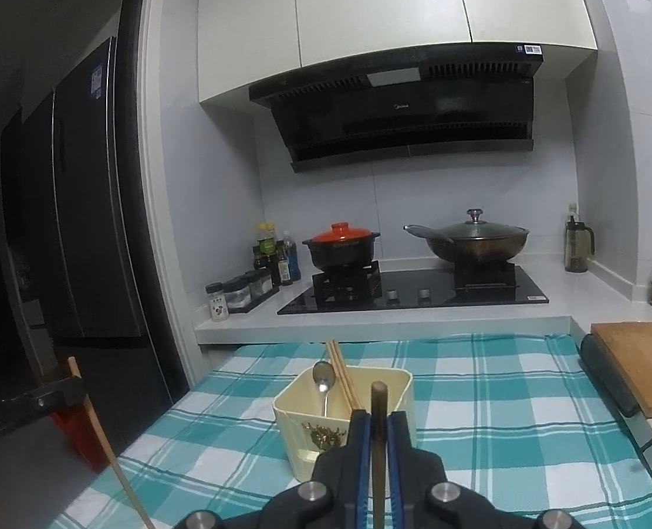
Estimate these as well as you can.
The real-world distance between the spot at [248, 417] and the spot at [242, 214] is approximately 902 millimeters.
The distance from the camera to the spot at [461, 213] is 1284 millimeters.
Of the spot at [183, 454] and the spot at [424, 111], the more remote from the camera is the spot at [424, 111].
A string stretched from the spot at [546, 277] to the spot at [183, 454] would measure 1120 millimeters.
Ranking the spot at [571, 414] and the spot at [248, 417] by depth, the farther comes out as the spot at [248, 417].
